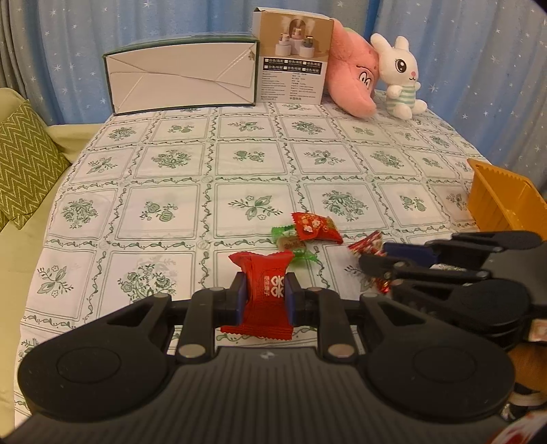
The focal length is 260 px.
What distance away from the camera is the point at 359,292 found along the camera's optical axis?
0.682 feet

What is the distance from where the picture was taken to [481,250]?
0.432ft

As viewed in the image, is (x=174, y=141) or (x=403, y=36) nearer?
(x=174, y=141)

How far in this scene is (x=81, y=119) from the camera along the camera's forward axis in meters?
0.845

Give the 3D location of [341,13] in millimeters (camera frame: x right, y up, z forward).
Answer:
(191, 522, 481)

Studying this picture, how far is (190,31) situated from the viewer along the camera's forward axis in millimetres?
598

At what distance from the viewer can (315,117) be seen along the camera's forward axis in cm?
42.7

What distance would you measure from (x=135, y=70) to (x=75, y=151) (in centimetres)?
70.4

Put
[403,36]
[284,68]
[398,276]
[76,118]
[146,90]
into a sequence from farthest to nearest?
[76,118], [403,36], [284,68], [146,90], [398,276]

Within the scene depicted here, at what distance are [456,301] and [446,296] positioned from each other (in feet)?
0.046

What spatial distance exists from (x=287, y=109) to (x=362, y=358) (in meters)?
0.452

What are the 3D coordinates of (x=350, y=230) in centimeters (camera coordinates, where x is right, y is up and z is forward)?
(8.7, -1.5, 25.7)

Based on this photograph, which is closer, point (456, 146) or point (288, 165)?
point (288, 165)

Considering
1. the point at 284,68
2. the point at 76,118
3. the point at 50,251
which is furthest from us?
the point at 76,118

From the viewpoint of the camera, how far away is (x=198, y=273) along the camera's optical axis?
8.26 inches

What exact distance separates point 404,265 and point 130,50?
489mm

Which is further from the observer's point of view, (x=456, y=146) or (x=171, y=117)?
(x=456, y=146)

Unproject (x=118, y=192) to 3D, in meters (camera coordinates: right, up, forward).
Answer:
(-0.175, 0.028, 0.265)

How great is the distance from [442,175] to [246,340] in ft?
1.269

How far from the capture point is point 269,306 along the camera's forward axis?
0.144 metres

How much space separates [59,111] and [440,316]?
135.5 cm

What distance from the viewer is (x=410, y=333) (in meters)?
0.061

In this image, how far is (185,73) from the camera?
1.235 ft
